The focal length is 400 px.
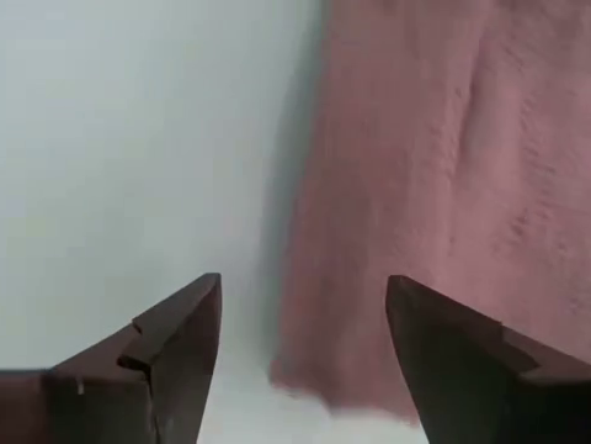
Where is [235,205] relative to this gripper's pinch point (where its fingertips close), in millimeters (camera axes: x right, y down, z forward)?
(-30, -27, 77)

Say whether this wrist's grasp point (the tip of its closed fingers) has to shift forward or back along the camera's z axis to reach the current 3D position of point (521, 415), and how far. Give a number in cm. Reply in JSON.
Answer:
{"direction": "back", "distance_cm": 5.0}

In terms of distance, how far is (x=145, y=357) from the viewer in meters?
0.060

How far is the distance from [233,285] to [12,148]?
11.5 centimetres

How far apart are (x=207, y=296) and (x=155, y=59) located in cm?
14.6

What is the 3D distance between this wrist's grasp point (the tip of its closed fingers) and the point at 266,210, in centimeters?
8.6

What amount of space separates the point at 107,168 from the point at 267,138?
7.6 cm

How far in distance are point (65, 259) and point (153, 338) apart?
0.125m

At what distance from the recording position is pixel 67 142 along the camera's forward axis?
171 mm

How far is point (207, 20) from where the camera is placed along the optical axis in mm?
195

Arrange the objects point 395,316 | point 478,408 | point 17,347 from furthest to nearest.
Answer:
point 17,347
point 395,316
point 478,408

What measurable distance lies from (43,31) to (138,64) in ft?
0.147

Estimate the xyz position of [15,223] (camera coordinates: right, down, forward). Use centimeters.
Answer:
(-12.1, 0.1, 16.2)

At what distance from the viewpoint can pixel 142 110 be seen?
0.596ft

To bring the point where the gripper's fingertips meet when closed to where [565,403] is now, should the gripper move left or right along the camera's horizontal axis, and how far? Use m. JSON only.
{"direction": "right", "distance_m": 0.032}

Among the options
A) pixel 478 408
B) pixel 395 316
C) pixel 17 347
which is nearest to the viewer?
pixel 478 408

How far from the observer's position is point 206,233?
0.596 feet

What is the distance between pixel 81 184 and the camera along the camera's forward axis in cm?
17.1

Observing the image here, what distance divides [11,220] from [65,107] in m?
0.055

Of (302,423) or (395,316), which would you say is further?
(302,423)

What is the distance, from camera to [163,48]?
0.617 ft

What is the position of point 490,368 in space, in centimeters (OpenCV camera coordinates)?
(3.1, 2.3, 6.6)

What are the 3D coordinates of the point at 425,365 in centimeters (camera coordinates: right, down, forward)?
(2.7, 3.0, 8.6)

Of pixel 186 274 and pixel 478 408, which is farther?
pixel 186 274

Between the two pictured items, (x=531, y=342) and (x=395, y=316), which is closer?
(x=531, y=342)

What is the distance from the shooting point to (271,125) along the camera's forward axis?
0.197m

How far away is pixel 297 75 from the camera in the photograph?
203 mm
